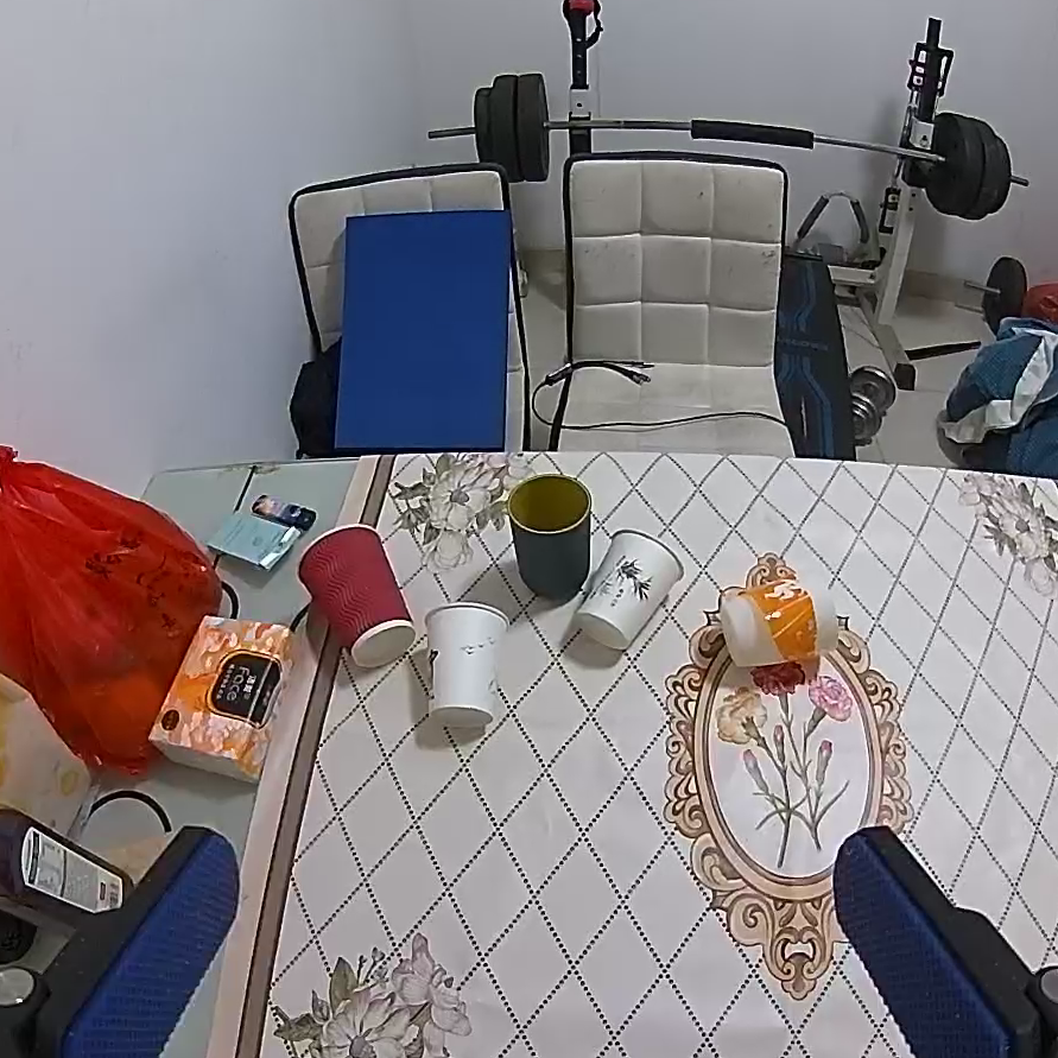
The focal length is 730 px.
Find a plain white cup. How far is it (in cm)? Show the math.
Location: (462, 661)
Edges: (466, 602), (466, 742)
Span in pixels = 742 - 602 = 140 px
Real span: about 11.8 cm
Depth = focal length * real span / span in pixels = 730 * 11.8 / 140 = 61.5 cm
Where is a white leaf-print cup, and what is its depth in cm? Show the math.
Location: (629, 590)
Edges: (601, 646), (655, 539)
Span in pixels = sqrt((655 - 601)^2 + (646 - 539)^2) = 120 px
Real span: about 10.3 cm
Depth = focal length * real span / span in pixels = 730 * 10.3 / 120 = 62.7 cm
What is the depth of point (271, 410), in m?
1.160
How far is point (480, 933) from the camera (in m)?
0.507
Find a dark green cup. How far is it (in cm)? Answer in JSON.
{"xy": [549, 533], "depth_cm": 59.3}
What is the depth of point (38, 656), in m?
0.530
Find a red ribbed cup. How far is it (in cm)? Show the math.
Location: (356, 590)
Edges: (329, 532), (384, 665)
Span in pixels = sqrt((384 - 329)^2 + (665 - 532)^2) = 144 px
Real span: about 12.9 cm
Depth = focal length * real span / span in pixels = 730 * 12.9 / 144 = 65.4 cm
